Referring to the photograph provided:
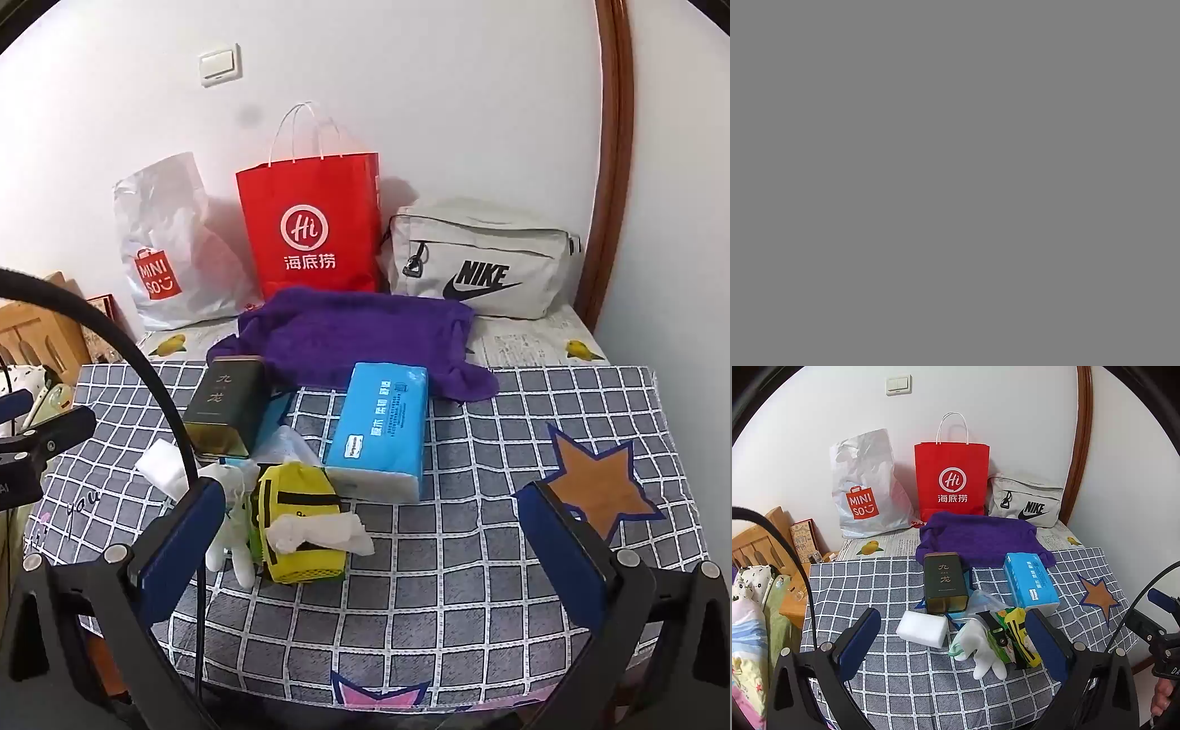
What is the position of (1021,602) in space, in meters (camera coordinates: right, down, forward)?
(0.138, 0.085, 0.322)

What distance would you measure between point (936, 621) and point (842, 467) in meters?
0.43

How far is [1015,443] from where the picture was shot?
552 mm

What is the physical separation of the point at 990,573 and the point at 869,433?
1.557 ft

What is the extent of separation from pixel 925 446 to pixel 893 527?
27.3cm

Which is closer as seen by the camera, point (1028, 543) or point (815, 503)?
point (1028, 543)

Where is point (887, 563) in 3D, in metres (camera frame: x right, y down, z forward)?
(-0.169, 0.008, 0.419)

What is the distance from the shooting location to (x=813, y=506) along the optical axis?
569mm

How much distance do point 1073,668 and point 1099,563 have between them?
0.64m

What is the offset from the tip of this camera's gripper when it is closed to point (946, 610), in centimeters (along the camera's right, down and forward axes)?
(-1.2, 6.8, 21.2)

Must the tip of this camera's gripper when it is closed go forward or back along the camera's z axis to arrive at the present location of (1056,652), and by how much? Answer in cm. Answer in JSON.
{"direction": "back", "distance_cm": 6.5}

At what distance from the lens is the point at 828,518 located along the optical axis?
0.63 meters

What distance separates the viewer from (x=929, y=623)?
11.04 inches

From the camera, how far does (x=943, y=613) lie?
1.142 feet

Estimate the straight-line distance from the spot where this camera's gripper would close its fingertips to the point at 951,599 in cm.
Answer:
18.8

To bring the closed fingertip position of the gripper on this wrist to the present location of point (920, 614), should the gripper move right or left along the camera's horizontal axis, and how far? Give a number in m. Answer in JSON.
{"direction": "left", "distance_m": 0.059}

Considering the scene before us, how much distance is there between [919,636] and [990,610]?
0.16m

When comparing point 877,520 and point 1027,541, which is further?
point 1027,541

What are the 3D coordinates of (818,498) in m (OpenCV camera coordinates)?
(-0.603, -0.277, 0.557)

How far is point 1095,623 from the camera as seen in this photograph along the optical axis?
0.982 ft

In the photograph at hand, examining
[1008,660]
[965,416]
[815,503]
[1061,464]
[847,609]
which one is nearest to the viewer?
[1008,660]

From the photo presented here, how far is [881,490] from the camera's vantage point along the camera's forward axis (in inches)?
16.26

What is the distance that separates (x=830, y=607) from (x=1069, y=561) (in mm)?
690

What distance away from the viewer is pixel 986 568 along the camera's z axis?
1.459 ft

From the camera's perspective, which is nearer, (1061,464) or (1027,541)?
(1027,541)

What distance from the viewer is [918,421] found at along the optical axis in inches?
17.93

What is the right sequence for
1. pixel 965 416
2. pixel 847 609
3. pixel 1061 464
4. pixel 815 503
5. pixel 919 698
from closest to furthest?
pixel 919 698 < pixel 847 609 < pixel 965 416 < pixel 815 503 < pixel 1061 464
